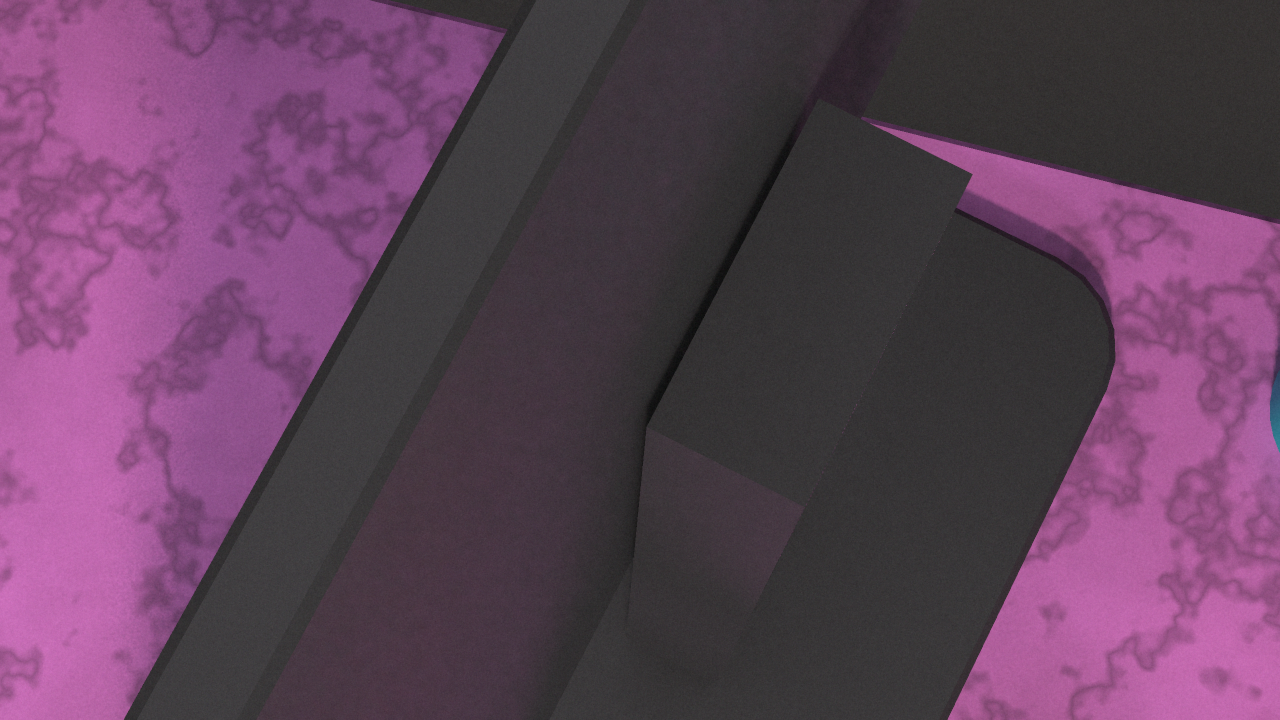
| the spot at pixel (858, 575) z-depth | 62.3 centimetres |
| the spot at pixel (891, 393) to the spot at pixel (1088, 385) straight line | 5.0 centimetres |
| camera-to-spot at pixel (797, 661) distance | 61.8 centimetres |
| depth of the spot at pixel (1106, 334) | 63.8 centimetres |
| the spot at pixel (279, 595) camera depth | 17.2 centimetres |
